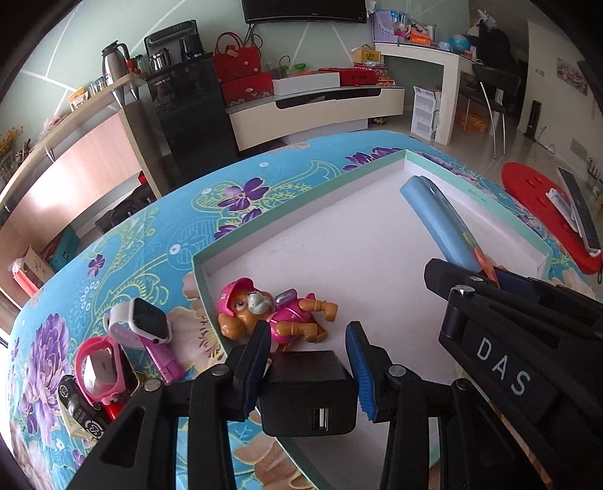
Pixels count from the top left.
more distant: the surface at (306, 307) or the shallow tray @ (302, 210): the shallow tray @ (302, 210)
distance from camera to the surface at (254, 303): 14.8 cm
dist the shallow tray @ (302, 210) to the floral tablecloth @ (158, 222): 20.3 cm
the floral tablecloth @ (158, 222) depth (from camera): 27.0 cm
